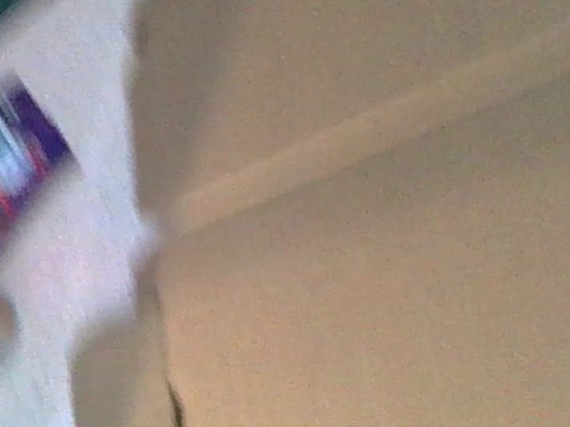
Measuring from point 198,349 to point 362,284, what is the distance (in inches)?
4.04

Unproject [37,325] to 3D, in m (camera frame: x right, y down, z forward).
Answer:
(-0.177, 0.080, 0.439)

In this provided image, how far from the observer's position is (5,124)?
19.33 inches

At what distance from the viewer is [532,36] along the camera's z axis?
11.78 inches

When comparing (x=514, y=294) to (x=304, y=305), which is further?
(x=304, y=305)

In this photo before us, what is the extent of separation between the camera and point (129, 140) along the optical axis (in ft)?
1.439

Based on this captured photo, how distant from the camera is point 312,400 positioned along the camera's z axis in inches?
11.76

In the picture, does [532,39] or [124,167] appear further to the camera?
[124,167]

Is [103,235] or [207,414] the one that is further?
[103,235]

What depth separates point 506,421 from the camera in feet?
0.826

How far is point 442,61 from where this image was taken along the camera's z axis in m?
0.320

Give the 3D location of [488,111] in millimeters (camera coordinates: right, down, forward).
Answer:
(94, -47, 297)

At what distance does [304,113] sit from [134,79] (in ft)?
0.518

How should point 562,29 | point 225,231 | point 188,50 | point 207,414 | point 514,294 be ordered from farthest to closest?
1. point 188,50
2. point 225,231
3. point 207,414
4. point 562,29
5. point 514,294

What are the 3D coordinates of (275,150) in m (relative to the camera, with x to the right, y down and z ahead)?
(-0.006, -0.036, 0.359)

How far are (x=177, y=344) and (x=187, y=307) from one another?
22 mm

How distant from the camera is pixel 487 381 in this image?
0.259m

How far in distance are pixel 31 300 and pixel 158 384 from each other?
0.153 m

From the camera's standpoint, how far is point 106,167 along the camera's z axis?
446 mm

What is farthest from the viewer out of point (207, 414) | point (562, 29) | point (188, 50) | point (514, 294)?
point (188, 50)

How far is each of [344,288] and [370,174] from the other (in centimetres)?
5.9

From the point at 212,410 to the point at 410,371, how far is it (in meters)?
0.110

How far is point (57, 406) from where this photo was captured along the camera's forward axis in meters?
0.406
